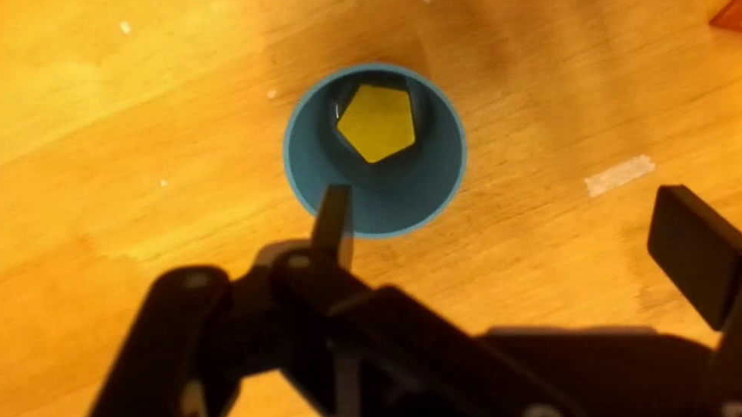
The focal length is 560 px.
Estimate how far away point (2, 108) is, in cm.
32.3
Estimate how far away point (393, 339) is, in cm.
8.5
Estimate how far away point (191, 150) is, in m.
0.332
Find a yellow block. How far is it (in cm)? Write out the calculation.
Pixel: (375, 123)
Edge pixels: (352, 146), (408, 94)
Size in pixels = √((408 - 352)² + (146 - 94)²) = 76 px
Actual size ≈ 4.4 cm
Distance = focal length · actual size / size in pixels = 560 · 4.4 / 76 = 32.4 cm
